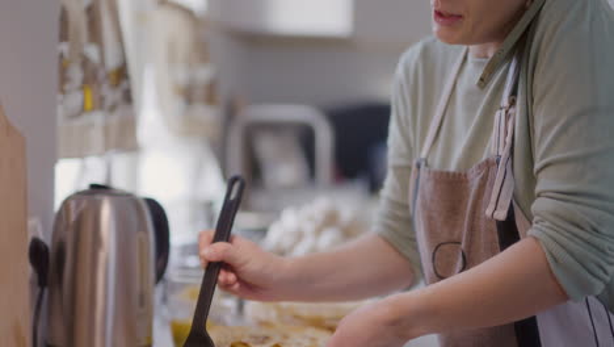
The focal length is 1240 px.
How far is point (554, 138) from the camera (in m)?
1.54
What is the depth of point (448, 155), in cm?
180.1
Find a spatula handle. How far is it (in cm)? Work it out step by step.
Position in the image: (218, 237)
Edges: (194, 329), (238, 176)
Size in pixels = √((238 - 194)² + (329 - 176)²) = 159 px
Real size ≈ 22.8 cm
Depth = focal length × real size / size in pixels = 1240 × 22.8 / 159 = 177.8 cm
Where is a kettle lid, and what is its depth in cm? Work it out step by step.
Position in the image: (102, 191)
Edges: (79, 192), (131, 195)
Size in pixels = √((131 - 79)² + (195 - 192)²) = 52 px
Real size ≈ 7.7 cm
Depth = focal length × real size / size in pixels = 1240 × 7.7 / 52 = 183.6 cm
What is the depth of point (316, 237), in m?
2.50
